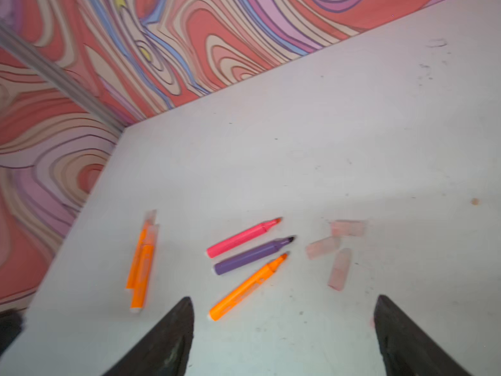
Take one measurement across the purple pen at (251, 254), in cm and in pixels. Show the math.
Physical size ≈ 11.8 cm
Endpoints: (214, 270), (294, 238)
Size in pixels = √((294 − 214)² + (270 − 238)²) = 86 px
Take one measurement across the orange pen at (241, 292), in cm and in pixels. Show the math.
Physical size ≈ 11.9 cm
Endpoints: (210, 317), (287, 255)
Size in pixels = √((287 − 210)² + (317 − 255)²) = 99 px
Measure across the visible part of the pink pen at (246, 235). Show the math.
Physical size ≈ 11.9 cm
Endpoints: (207, 254), (281, 219)
Size in pixels = √((281 − 207)² + (254 − 219)²) = 82 px
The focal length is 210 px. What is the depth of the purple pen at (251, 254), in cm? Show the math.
Depth = focal length × physical size / size in pixels = 210 × 11.8 / 86 = 28.8 cm
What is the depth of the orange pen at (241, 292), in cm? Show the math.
Depth = focal length × physical size / size in pixels = 210 × 11.9 / 99 = 25.2 cm
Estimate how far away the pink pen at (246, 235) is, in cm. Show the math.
Depth = focal length × physical size / size in pixels = 210 × 11.9 / 82 = 30.5 cm
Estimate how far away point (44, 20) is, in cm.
50.2
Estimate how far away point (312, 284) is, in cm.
25.1
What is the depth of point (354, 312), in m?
0.222
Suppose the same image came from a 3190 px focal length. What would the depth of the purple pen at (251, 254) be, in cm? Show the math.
Depth = focal length × physical size / size in pixels = 3190 × 11.8 / 86 = 437.7 cm
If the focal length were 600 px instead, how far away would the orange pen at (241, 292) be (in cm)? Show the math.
Depth = focal length × physical size / size in pixels = 600 × 11.9 / 99 = 72.1 cm
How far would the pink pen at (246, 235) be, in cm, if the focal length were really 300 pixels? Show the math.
Depth = focal length × physical size / size in pixels = 300 × 11.9 / 82 = 43.5 cm
